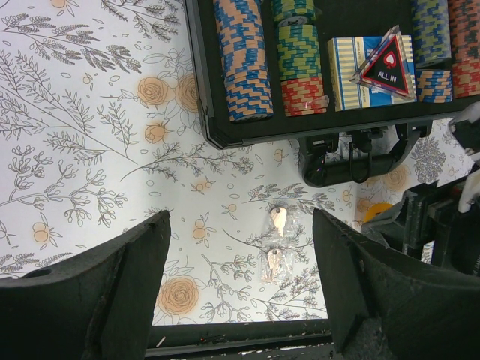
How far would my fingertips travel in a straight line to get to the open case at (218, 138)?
About 0.112 metres.
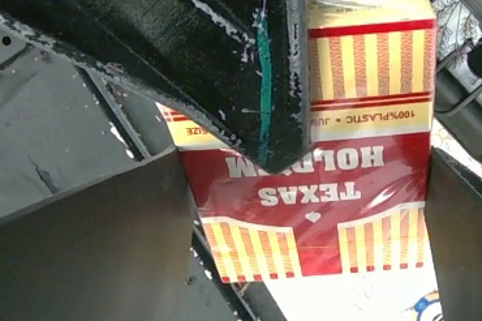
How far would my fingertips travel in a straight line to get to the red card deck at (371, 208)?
About 0.023 metres.
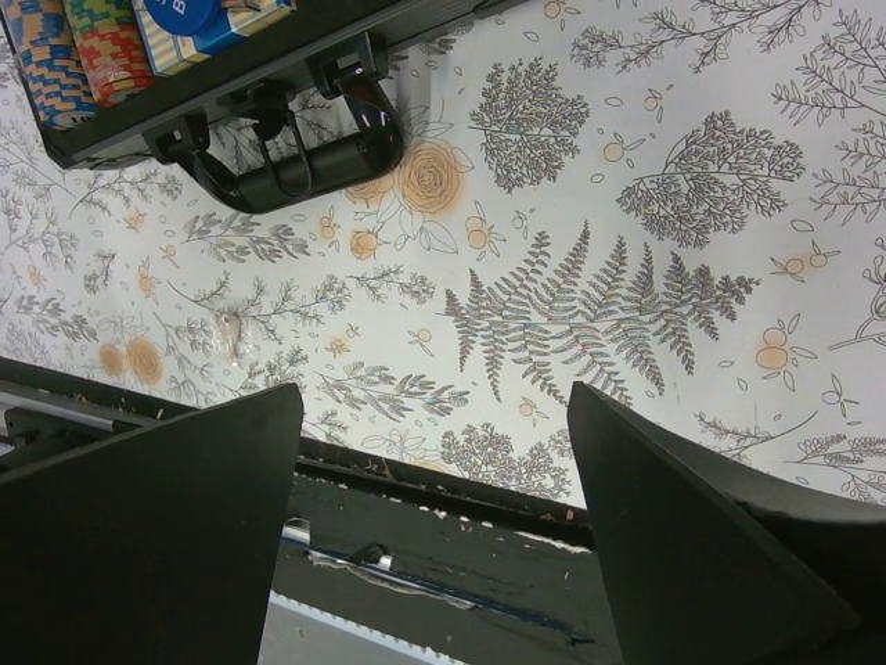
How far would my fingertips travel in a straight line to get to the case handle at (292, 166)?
About 0.208 metres.
